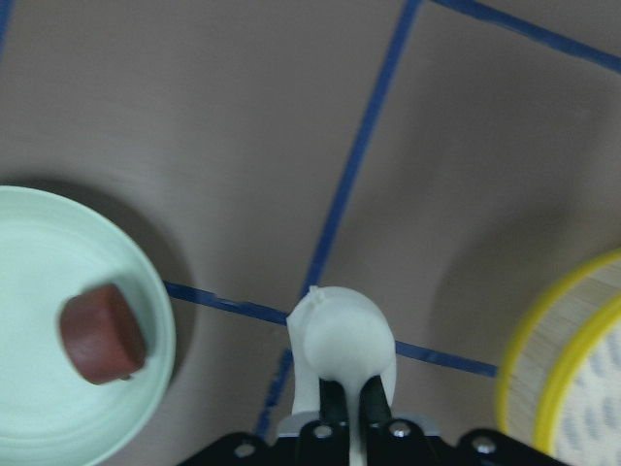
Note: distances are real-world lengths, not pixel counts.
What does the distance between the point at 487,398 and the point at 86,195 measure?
329 mm

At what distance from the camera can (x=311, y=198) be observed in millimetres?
311

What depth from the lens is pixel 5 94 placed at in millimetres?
282

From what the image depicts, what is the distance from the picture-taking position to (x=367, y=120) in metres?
0.306

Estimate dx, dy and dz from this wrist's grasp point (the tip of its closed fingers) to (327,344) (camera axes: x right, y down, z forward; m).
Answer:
(-0.007, -0.018, 0.000)

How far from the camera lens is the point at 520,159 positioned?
321 millimetres

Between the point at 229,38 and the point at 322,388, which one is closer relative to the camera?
the point at 322,388

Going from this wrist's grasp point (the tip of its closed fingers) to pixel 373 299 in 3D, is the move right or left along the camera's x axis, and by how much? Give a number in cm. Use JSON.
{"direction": "right", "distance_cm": 3.1}

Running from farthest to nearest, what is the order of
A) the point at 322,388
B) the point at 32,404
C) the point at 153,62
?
the point at 32,404 > the point at 153,62 > the point at 322,388

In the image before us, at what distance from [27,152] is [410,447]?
0.294m

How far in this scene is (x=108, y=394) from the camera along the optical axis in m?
0.313

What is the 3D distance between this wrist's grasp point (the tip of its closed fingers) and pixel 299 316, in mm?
34

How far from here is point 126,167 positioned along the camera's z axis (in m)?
0.296

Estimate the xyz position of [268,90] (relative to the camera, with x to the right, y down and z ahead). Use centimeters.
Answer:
(-3.0, -9.5, 29.7)

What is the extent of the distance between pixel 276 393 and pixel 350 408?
0.647 feet

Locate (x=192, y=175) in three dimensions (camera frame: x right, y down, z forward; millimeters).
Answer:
(-81, -40, 301)

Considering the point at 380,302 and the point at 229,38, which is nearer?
the point at 229,38

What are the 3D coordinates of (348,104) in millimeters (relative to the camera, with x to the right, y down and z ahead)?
(24, -88, 303)

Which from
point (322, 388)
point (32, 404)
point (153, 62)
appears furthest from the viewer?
point (32, 404)

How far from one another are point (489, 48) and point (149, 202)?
0.252 m

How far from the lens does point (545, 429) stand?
29.5cm

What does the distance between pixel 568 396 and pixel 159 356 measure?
29.4 cm

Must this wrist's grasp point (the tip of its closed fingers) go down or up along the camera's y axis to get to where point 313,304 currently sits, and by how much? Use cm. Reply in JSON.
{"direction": "up", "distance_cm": 3.1}

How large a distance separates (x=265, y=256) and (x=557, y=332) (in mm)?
208

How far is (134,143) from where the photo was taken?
11.58 inches

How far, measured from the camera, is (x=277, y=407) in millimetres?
334

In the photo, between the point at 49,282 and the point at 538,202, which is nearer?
the point at 49,282
